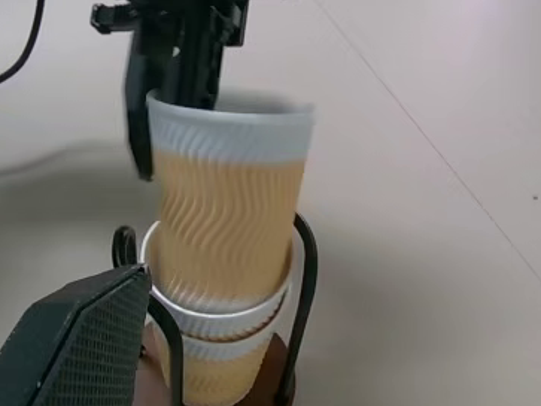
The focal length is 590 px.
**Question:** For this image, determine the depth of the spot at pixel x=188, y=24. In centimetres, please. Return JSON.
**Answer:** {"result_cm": 25.0}

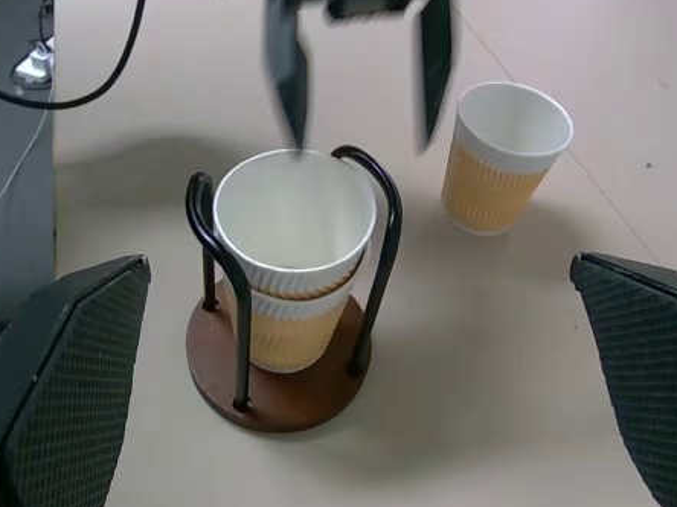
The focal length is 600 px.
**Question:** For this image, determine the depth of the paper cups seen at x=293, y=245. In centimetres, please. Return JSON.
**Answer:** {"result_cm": 30.3}

